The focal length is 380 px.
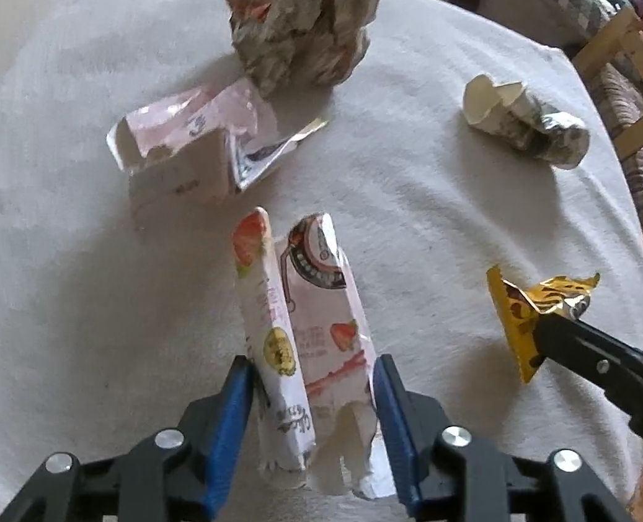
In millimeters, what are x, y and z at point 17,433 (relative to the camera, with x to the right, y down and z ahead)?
(-130, 73, 112)

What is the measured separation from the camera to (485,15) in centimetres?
53.3

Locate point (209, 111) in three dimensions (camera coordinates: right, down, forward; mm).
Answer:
(-45, -62, 144)

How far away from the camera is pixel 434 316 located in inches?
7.10

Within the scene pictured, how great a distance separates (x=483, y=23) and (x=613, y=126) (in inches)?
13.28

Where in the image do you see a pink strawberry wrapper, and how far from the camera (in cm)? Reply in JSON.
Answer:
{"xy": [305, 327], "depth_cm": 12.3}

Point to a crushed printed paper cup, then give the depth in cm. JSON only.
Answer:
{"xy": [524, 119], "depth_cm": 21.5}

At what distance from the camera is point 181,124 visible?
0.14 meters

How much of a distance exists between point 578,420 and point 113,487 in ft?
0.79

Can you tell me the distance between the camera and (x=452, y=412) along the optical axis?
0.17 metres

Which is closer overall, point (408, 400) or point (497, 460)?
point (497, 460)

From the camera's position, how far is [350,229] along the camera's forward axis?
186 millimetres

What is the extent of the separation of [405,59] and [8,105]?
27.2cm

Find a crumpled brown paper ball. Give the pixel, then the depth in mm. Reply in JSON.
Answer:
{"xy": [305, 26], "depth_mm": 162}

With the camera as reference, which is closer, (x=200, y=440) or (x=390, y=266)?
(x=200, y=440)

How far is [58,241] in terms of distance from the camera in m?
0.15

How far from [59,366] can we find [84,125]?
127 mm

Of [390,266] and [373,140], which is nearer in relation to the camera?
[390,266]

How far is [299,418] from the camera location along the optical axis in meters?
0.10

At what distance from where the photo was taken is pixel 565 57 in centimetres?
35.0

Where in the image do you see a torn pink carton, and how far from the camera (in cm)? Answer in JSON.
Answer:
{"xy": [187, 153], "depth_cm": 12.5}
